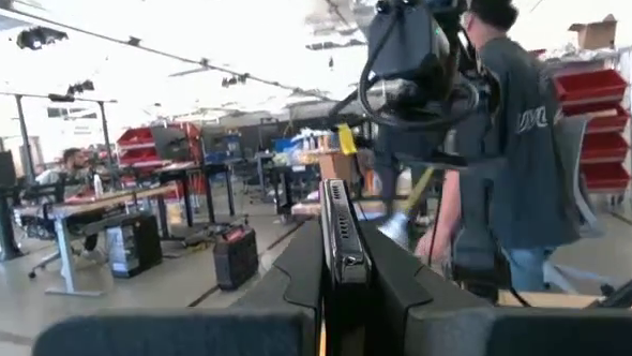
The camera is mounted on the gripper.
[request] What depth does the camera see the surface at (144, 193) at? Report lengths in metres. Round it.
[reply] 3.57 m or so.
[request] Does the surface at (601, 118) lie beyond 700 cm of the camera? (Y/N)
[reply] N
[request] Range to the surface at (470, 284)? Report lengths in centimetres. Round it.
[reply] Depth: 60 cm.
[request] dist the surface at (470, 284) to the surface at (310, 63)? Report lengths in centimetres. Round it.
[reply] About 498 cm apart.
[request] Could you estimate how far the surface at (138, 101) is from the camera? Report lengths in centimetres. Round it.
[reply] Somewhere near 483 cm.
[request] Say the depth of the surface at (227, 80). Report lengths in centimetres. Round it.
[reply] The surface at (227, 80) sits about 509 cm away.
